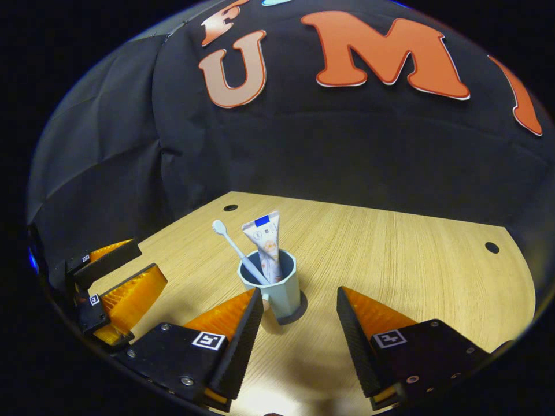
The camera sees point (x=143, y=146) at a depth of 0.67 m.
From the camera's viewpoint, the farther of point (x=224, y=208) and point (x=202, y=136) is point (x=202, y=136).
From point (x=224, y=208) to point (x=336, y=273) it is 0.41 m.
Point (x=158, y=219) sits 0.82 m from the camera.
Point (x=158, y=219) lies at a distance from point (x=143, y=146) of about 0.42 m.
